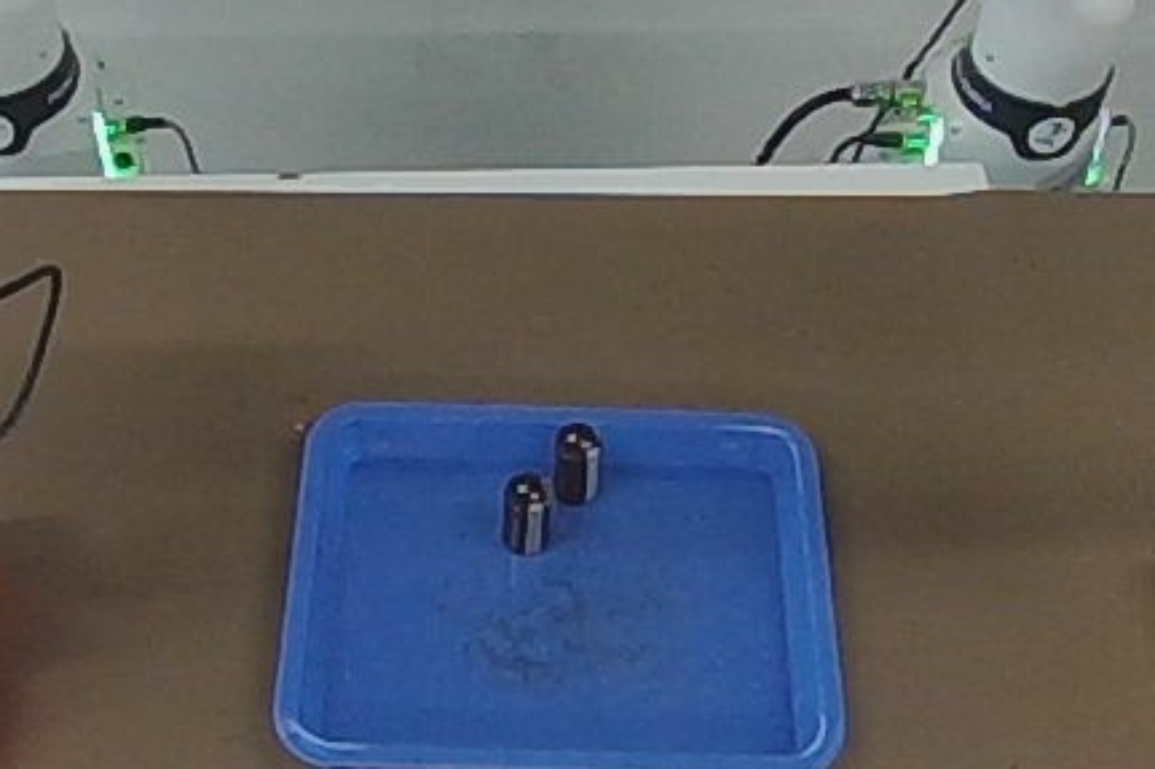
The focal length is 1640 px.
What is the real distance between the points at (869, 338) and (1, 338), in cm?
61.1
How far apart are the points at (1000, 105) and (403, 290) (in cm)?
51.0
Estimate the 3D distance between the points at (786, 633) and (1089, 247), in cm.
42.1
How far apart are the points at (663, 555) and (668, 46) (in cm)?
105.3
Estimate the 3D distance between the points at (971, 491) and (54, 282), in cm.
65.9
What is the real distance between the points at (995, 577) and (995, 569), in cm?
0.7
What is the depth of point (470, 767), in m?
0.96
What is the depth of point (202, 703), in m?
0.99
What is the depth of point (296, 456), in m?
1.09
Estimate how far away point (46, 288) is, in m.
1.18
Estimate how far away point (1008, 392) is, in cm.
113.7
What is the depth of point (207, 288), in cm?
118.2
